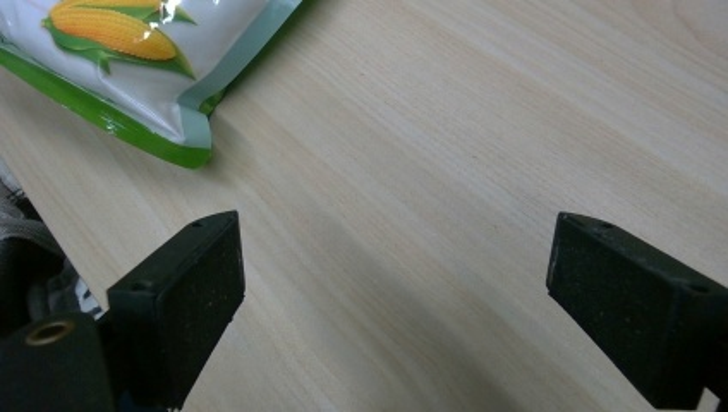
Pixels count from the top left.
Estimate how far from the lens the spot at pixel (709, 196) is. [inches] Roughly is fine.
5 in
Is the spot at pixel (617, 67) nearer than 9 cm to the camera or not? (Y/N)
N
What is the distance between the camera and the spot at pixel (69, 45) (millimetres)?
144 mm
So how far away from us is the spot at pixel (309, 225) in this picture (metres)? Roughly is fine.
0.15 m
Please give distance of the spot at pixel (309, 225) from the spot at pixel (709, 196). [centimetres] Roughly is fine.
14 cm
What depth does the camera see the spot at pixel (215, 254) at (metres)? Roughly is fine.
0.08 m
